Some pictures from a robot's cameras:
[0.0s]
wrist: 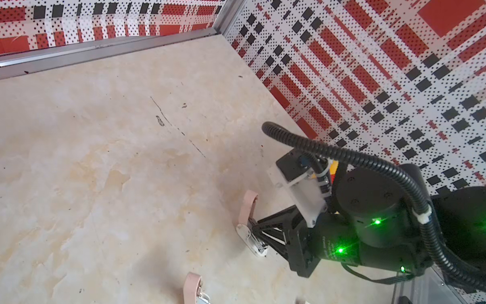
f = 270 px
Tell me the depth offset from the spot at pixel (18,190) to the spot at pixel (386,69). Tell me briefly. Something like 42.9 cm.
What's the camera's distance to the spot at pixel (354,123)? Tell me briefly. 77.5 cm from the camera.
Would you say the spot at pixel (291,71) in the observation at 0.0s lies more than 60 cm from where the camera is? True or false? true
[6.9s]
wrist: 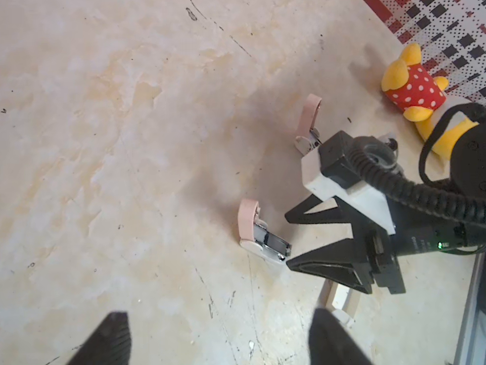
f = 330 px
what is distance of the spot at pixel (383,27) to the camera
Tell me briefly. 65.8 cm from the camera.
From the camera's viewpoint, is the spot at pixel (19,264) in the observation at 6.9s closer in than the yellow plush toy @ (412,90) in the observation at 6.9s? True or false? true
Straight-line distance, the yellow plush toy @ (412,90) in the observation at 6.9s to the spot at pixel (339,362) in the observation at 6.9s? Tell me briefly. The distance is about 55.5 cm.
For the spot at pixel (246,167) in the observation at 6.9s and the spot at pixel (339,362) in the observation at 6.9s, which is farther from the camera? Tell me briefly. I'd go with the spot at pixel (246,167) in the observation at 6.9s.
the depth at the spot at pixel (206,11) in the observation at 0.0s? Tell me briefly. That's 74.5 cm.
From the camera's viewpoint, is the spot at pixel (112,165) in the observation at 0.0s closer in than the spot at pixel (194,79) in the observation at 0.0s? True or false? true
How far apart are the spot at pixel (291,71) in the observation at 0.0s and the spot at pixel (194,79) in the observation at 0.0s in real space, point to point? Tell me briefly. Roughly 30.9 cm.
